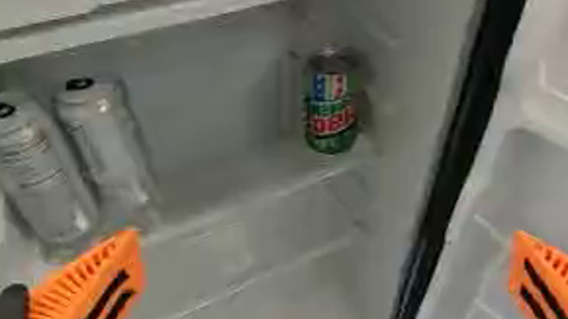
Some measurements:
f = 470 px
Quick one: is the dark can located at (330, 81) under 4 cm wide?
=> No
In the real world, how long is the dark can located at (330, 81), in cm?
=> 13 cm
